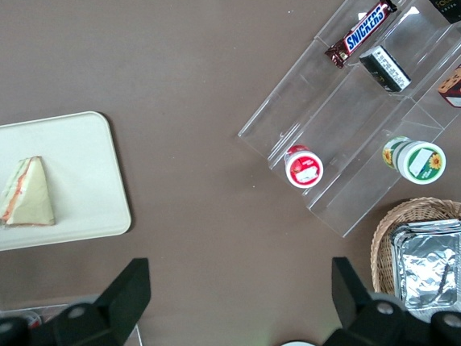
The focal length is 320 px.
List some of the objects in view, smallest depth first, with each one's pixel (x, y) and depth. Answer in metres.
- white red-labeled container: [418, 162], 0.390 m
- white red-labeled container: [304, 169], 0.416 m
- small black box: [380, 64], 0.421 m
- white rectangular plate: [77, 152], 0.630 m

